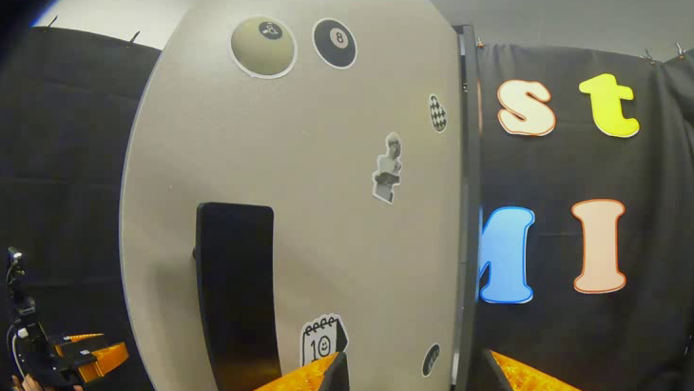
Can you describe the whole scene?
A pale grey panel with a long black handle fills the middle of the view, with stickers scattered over its surface. Black cloth hangs on both sides, and large colourful letters are attached to the cloth on the right. Orange and black gripper parts show at the bottom, and another orange and black device is at the lower left.
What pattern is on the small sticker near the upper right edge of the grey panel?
It has a black and white checkered pattern.
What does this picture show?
It shows a pale grey door or panel with a black handle and several stickers, in front of black cloth with colourful cut-out letters on it.
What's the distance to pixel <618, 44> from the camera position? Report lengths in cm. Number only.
67
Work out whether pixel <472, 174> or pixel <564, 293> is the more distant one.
pixel <564, 293>
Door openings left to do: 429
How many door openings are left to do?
There are 429 door openings left to do.
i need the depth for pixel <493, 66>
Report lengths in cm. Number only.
93
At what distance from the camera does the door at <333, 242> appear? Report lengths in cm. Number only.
20
